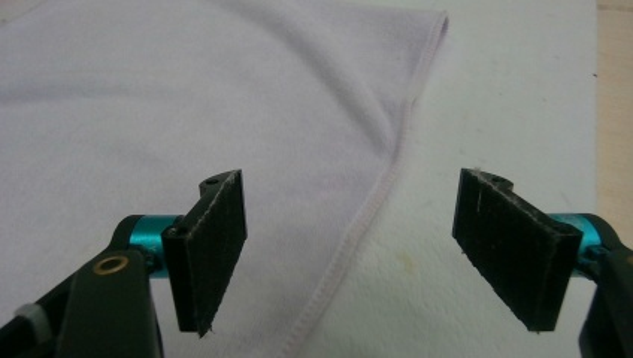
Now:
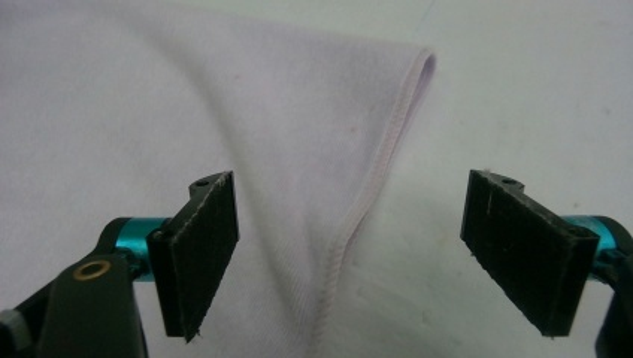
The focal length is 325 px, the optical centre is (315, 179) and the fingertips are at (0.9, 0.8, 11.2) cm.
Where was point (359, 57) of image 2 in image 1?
[396, 18]
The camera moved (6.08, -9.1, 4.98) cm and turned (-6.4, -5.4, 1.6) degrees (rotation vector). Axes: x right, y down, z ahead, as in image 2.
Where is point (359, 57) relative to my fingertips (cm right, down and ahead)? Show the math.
Match in image 1: (396, 18)
Lens distortion: small
Without the rotation = (396, 18) rotated by (6.4, 5.4, -1.6) degrees = (431, -39)
Disparity in y = -39 - 57 = -96 px
Pixels from centre = -39 - 179 = -218 px
Depth = (focal length * move down - pixels from centre * move ahead) / disparity = (325 * (-9.1) - (-218) * 4.98) / (-96) = (-2957.5 - (-1085.64)) / (-96) = -1871.86 / (-96) = 19.5 cm
Right of the camera = (x - centre x) * depth / focal length = (359 - 315) * 19.5 / 325 = 2.6 cm
Down from the camera = (y - centre y) * depth / focal length = (57 - 179) * 19.5 / 325 = -7.3 cm
Offset = (right, down, depth) - fingertips = (2.6, -7.3, 19.5) - (0.9, 0.8, 11.2) = (1.7, -8.1, 8.3) cm
Between the fingers? no
